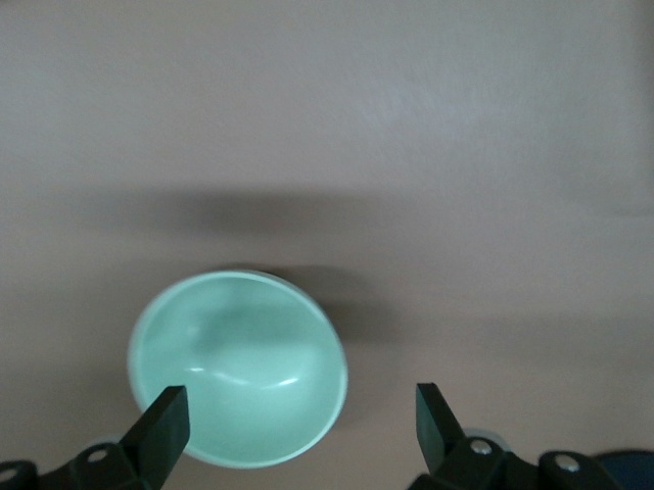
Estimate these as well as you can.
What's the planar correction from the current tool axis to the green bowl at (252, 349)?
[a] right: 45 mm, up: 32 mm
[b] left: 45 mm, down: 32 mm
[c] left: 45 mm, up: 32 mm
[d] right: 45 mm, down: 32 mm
[b]
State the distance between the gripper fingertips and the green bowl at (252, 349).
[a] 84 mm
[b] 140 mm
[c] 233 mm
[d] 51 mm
[b]
